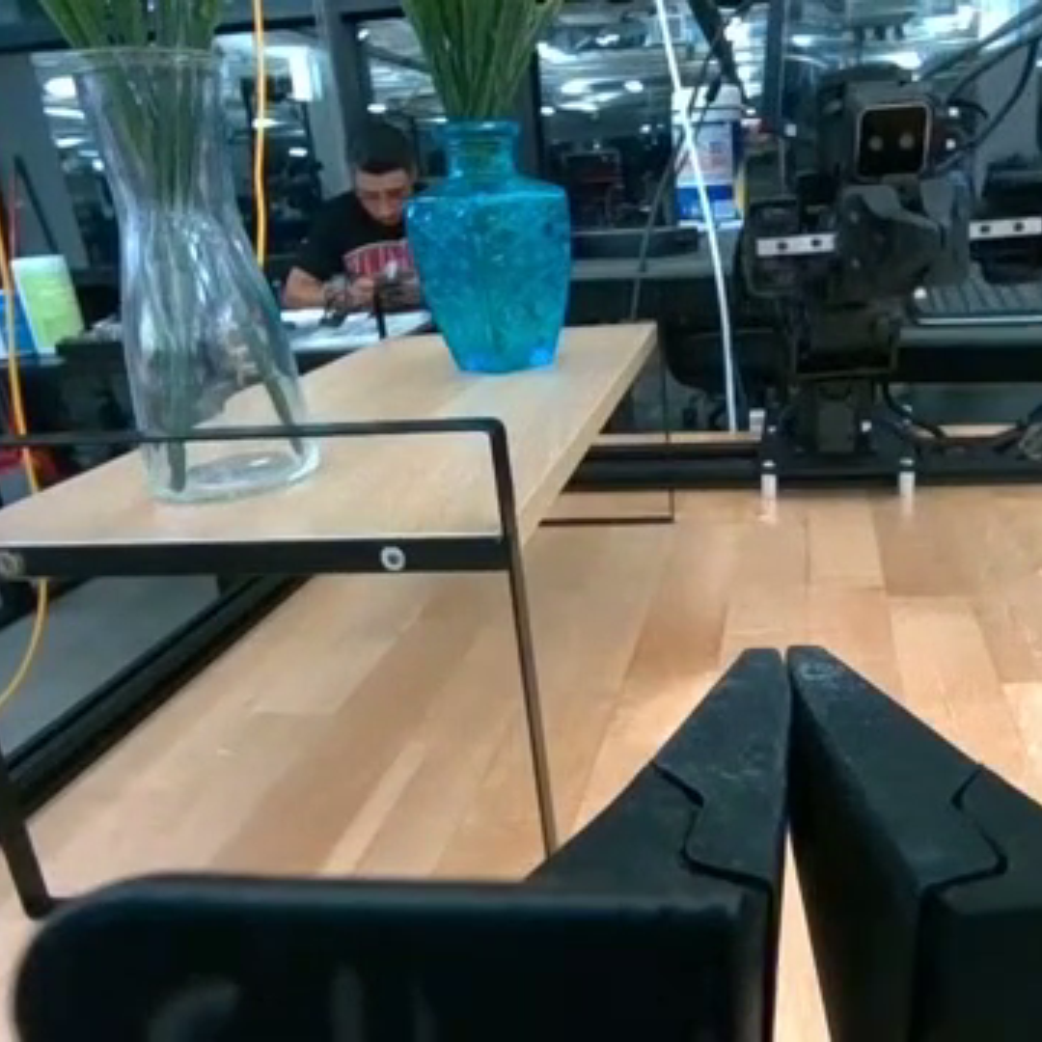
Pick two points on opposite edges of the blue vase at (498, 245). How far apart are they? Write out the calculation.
Real size ≈ 8.3 cm
Edges: (414, 251), (570, 241)
Size in pixels = √((570 − 414)² + (251 − 241)²) = 156 px
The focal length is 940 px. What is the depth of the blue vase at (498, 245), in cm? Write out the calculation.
Distance from the camera = focal length × real size ÷ size in pixels = 940 × 8.3 ÷ 156 = 50.0 cm
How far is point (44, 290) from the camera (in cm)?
210.1
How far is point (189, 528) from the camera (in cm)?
29.9
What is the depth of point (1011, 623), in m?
0.52
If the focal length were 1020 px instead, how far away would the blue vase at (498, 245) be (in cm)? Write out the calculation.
Distance from the camera = focal length × real size ÷ size in pixels = 1020 × 8.3 ÷ 156 = 54.3 cm
